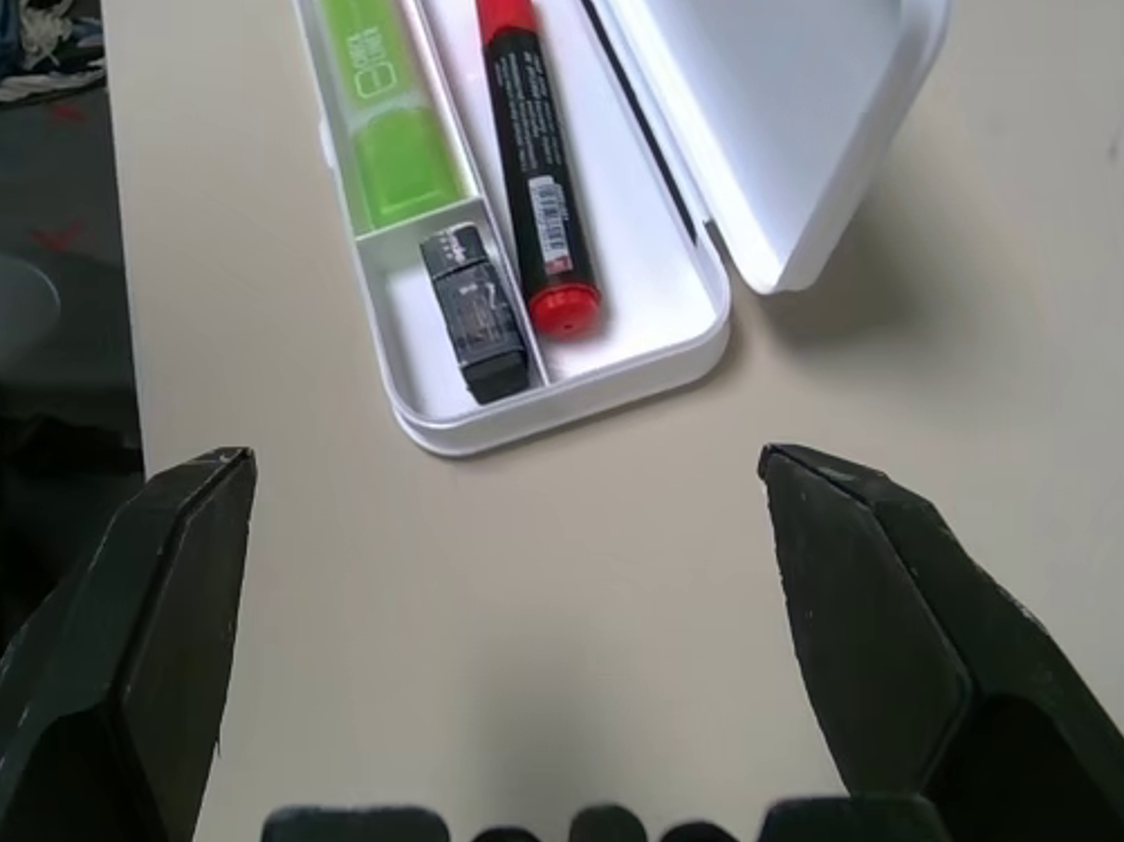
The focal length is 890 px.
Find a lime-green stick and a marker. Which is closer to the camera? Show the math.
Lime-green stick: pixel (404, 176), depth: about 24.4 cm
Marker: pixel (555, 266), depth: about 21.9 cm
Depths: 21.9 < 24.4
Closer: marker
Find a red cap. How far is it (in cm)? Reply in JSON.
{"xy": [505, 3], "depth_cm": 25.6}
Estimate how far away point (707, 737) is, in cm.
18.1
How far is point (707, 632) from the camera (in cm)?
19.0
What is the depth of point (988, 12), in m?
0.237
